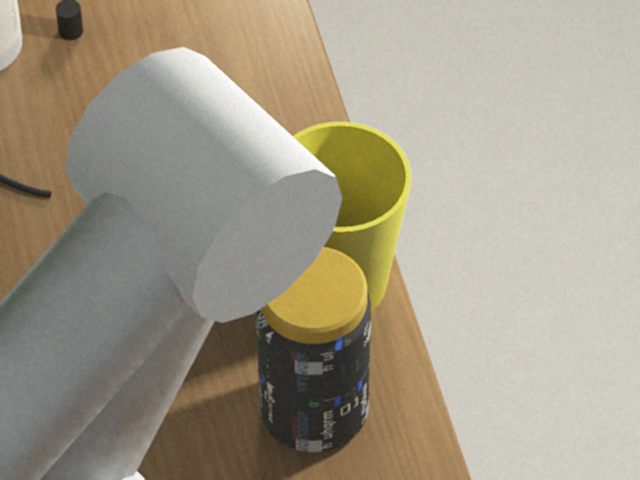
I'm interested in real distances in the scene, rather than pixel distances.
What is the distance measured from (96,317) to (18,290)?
4.5 cm

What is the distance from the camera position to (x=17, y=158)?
1692 millimetres

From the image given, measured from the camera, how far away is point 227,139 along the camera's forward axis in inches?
46.40

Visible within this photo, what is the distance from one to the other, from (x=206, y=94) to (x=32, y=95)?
1.796 ft

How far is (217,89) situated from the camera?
1206 mm

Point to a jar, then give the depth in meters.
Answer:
(316, 356), 1.460 meters

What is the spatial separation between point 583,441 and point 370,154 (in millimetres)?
845

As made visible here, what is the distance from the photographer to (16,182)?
167.3 cm

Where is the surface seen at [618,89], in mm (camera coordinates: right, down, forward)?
(313, -158, 2620)

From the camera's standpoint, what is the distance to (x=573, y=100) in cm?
261.0

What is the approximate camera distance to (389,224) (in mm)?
1530

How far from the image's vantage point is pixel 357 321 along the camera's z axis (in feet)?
4.788

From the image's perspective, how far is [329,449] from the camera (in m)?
1.543

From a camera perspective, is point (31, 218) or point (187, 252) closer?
point (187, 252)

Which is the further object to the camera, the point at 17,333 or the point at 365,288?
the point at 365,288

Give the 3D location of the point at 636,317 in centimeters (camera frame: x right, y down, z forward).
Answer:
(31.0, 7.6, 244.2)

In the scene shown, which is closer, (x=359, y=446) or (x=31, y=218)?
(x=359, y=446)

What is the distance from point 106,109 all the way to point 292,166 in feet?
0.318
